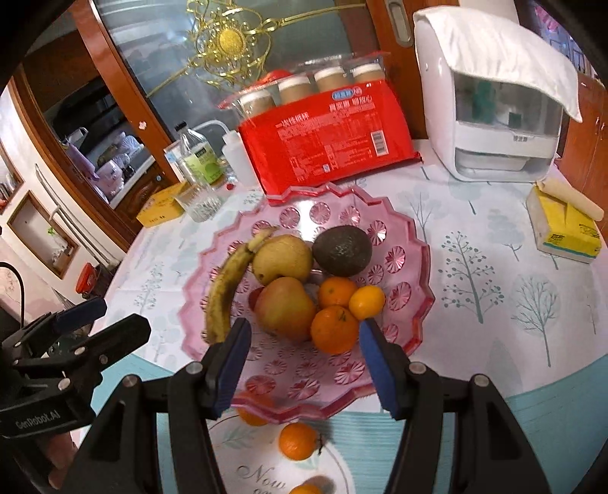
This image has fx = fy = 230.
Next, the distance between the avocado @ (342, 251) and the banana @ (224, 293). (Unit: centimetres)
They're about 13.5 cm apart.
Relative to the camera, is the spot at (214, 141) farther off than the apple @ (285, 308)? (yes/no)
Yes
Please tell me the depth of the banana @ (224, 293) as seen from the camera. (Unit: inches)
9.6 in.
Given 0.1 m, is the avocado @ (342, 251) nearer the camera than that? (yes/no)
No
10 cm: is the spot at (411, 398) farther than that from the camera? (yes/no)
No
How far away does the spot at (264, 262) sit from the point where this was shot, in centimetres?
I'd say 25.3 cm.
